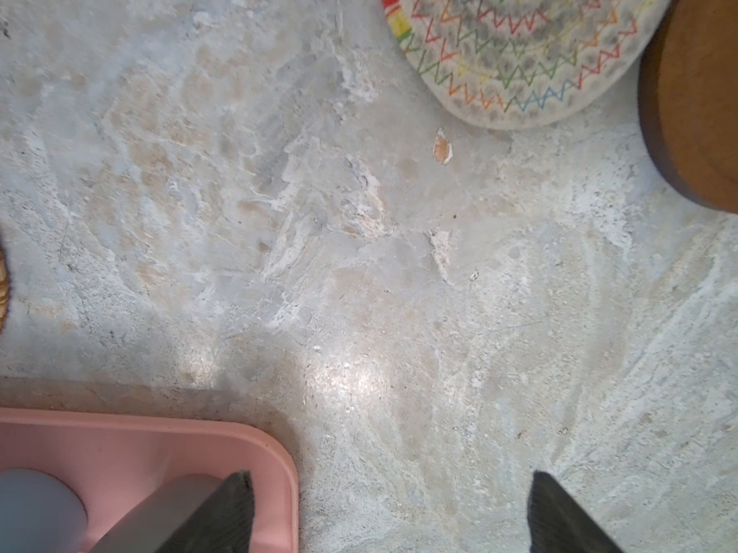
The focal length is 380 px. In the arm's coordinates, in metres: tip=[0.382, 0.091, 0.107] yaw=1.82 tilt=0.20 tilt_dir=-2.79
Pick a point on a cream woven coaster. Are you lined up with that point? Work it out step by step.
Cream woven coaster: at (533, 15)
Where the gripper would land: (381, 336)
Gap right in the picture ~ 0.058 m
Gap up in the picture ~ 0.125 m
Picture right, in the arm's axes = (cos(yaw), sin(yaw)) = (cos(1.82), sin(1.82)) = (-0.247, 0.969)
Picture up, in the arm's axes = (-sin(yaw), cos(yaw)) = (-0.969, -0.247)
Move = gap right * picture right + gap up * picture up = 0.058 * (-0.247, 0.969) + 0.125 * (-0.969, -0.247) = (-0.135, 0.025) m
New position = tip + move = (0.382, 0.091) + (-0.135, 0.025) = (0.247, 0.116) m
Distance to move = sqrt((-0.135)**2 + 0.025**2) = 0.137 m
Lined up (within 0.02 m)? 0.137 >= 0.02, so no
